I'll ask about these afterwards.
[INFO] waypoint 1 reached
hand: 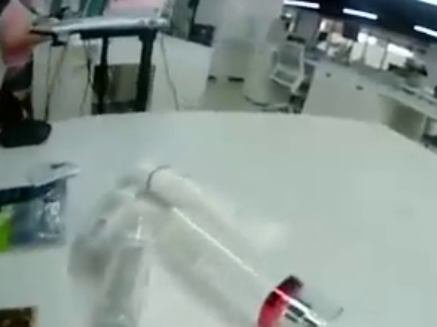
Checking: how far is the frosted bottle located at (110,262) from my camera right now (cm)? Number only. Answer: 21.8
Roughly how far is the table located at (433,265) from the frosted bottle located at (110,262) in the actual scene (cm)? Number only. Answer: 35.4
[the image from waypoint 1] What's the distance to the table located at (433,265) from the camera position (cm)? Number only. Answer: 29.7
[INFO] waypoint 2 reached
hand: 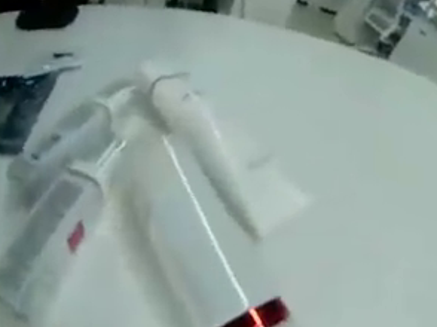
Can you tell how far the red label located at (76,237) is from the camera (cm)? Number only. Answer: 15.3
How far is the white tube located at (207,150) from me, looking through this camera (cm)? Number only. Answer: 23.6
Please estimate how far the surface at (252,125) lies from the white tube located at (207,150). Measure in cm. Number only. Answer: 6.7
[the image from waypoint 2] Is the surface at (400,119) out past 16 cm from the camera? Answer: yes
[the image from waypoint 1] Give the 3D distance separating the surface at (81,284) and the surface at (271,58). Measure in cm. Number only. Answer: 356.3
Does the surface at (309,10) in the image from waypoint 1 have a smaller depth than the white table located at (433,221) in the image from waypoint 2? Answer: no
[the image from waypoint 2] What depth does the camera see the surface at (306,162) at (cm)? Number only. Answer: 26.4
